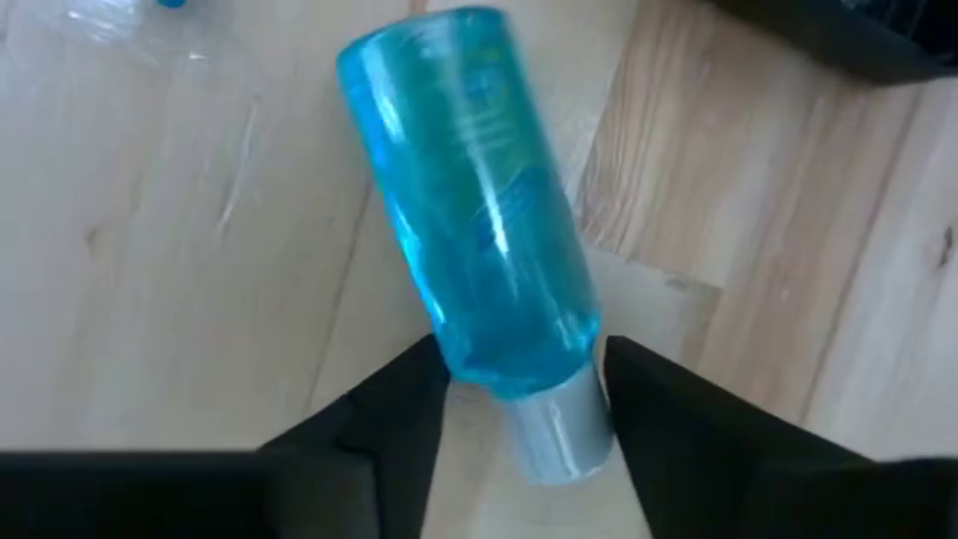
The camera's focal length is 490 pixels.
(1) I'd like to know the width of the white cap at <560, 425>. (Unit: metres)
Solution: approx. 0.019m
